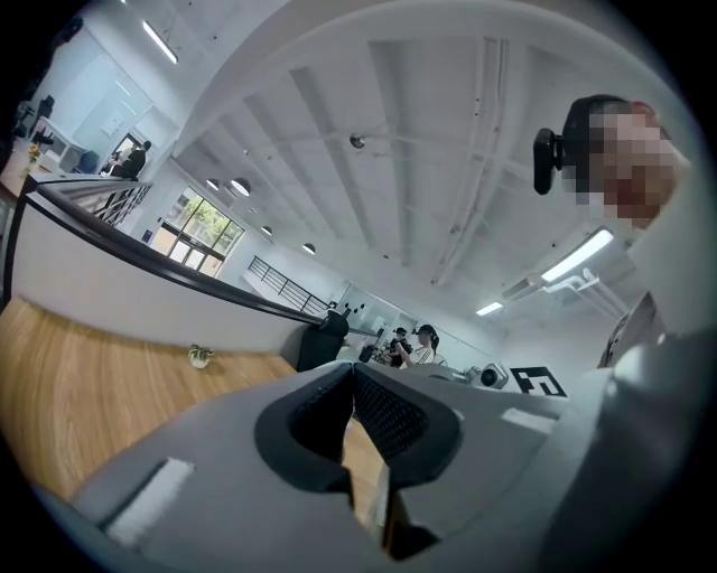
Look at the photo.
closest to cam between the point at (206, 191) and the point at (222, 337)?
the point at (222, 337)
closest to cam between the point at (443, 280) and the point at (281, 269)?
the point at (443, 280)
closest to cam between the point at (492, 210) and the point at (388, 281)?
the point at (492, 210)
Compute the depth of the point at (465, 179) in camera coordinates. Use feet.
5.9 ft
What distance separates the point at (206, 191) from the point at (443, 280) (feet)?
30.9 ft
